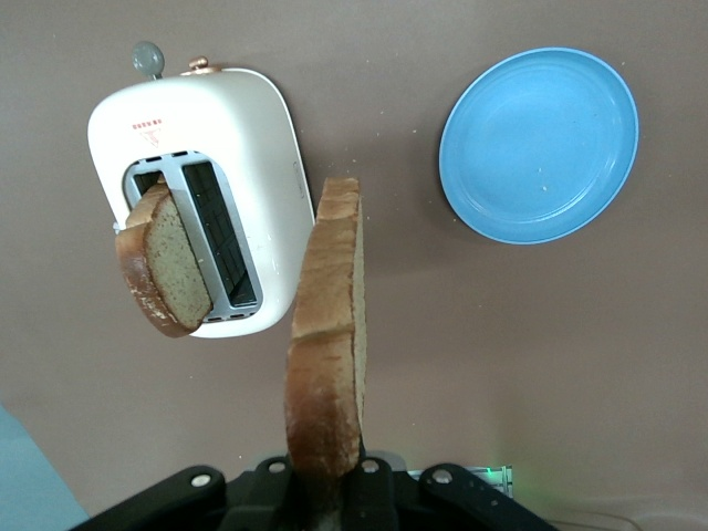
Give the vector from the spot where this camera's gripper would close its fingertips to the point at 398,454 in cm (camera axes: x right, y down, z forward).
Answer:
(7.5, 22.8, 50.9)

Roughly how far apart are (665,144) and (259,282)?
439 millimetres

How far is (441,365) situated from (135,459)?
1.789 feet

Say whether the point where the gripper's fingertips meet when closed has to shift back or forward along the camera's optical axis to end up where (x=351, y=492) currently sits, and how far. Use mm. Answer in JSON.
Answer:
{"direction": "back", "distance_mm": 61}

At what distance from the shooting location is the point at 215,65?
44.2 centimetres

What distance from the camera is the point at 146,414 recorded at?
67.3cm

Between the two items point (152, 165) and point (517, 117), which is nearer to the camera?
point (152, 165)

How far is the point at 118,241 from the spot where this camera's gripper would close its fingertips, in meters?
0.216

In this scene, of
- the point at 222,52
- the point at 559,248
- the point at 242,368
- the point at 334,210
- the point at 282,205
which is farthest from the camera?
the point at 242,368

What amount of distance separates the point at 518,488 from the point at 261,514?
730mm

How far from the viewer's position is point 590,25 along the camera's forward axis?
40.5cm

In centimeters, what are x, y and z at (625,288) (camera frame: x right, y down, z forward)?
(32.9, 2.2, 52.2)

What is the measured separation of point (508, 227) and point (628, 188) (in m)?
0.137

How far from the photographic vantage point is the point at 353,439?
111 millimetres

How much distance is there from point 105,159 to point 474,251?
0.387 metres

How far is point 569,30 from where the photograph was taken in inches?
16.03

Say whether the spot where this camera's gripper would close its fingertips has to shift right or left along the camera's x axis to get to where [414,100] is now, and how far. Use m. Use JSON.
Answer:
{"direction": "right", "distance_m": 0.069}

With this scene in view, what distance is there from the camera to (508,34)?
0.412 meters

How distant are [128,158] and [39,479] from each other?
0.751m

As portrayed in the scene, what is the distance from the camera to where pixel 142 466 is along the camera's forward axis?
730 mm

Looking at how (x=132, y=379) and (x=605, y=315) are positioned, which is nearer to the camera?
(x=605, y=315)

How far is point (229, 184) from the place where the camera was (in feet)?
1.085

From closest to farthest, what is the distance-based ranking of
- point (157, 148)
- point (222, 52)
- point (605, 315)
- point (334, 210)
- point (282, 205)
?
point (334, 210) < point (157, 148) < point (282, 205) < point (222, 52) < point (605, 315)

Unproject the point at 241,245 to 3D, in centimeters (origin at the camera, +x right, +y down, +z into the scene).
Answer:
(-9.6, -2.1, 35.4)

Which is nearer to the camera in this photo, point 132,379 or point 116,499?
point 132,379

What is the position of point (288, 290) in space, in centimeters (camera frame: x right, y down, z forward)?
(-6.2, 1.8, 38.7)

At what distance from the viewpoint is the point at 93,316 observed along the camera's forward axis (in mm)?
595
